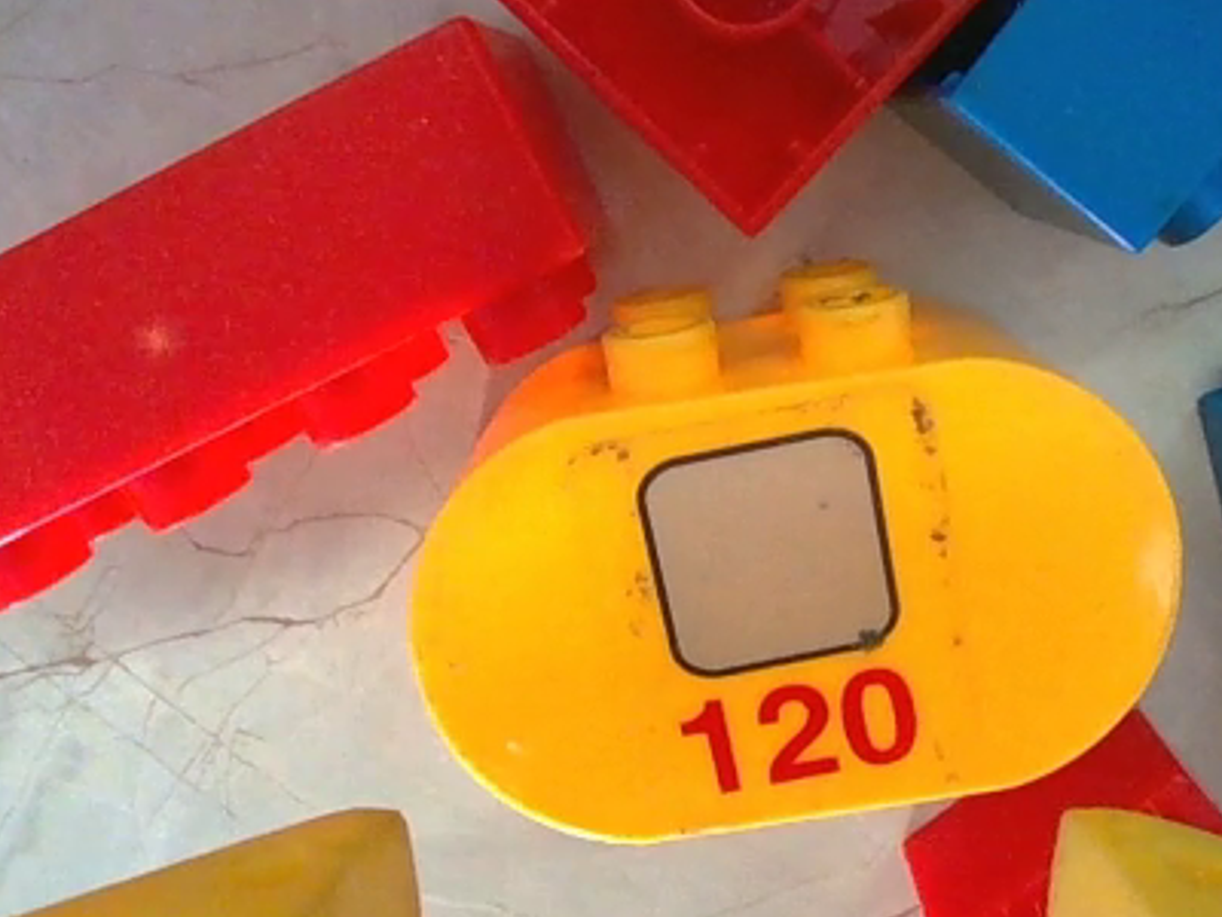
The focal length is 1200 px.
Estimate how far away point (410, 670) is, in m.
0.131
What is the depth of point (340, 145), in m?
0.087
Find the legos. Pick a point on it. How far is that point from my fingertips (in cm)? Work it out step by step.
Where the fingertips would meet: pixel (734, 877), depth ≈ 9.3 cm
Legos: pixel (804, 573), depth ≈ 9.6 cm
Forward = object depth - fingertip depth = 9.6 - 9.3 = 0.3 cm
Right of the fingertips ≈ 0.6 cm
Down from the fingertips ≈ -2.3 cm
Straight-line distance = sqrt(forward^2 + right^2 + down^2) = sqrt(0.3^2 + 0.6^2 + (-2.3)^2) = 2.4 cm
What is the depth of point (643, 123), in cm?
9.3
